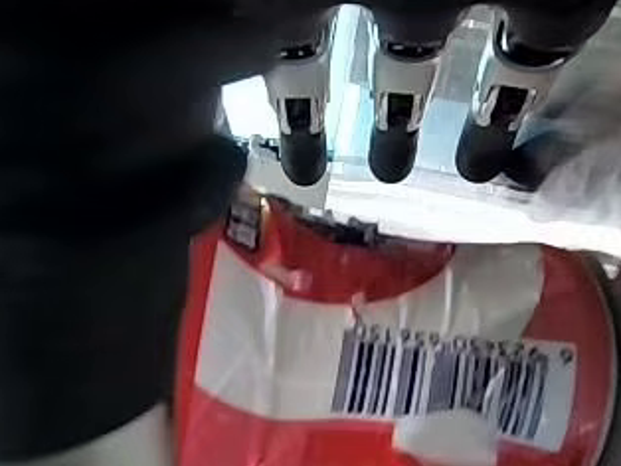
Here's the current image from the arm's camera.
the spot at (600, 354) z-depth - 10.6 cm
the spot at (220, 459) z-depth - 9.1 cm
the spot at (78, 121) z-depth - 4.8 cm
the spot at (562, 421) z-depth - 10.3 cm
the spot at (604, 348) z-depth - 10.7 cm
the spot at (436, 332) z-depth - 10.4 cm
